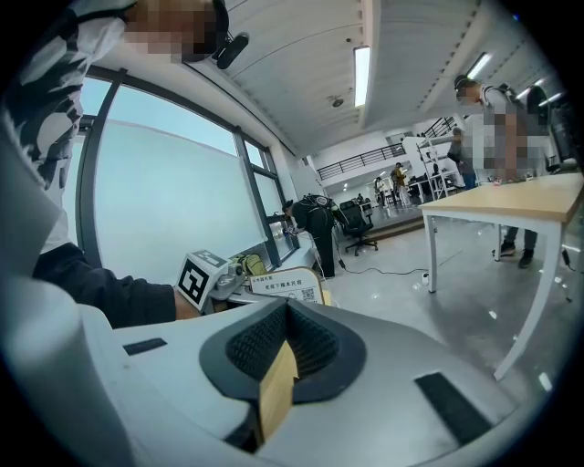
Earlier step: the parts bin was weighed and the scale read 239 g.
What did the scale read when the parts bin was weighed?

239 g

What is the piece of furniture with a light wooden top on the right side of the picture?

It is a table with white legs.

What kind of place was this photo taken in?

A large indoor workspace

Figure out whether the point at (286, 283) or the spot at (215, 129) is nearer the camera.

point at (286, 283)

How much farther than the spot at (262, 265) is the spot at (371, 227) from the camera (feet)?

3.4

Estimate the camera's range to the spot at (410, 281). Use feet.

3.5

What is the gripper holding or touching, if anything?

A flat, tan, wood-like piece

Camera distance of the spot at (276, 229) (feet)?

7.2

